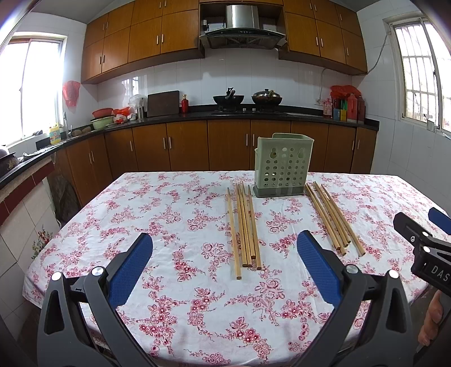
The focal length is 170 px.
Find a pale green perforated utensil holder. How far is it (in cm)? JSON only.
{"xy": [283, 166], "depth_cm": 37.9}
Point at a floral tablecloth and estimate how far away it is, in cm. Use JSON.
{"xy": [174, 214], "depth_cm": 34.7}
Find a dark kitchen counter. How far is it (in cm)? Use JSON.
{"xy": [197, 114], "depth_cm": 155.2}
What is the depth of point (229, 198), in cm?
39.8
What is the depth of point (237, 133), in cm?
149.0
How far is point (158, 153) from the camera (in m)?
1.58
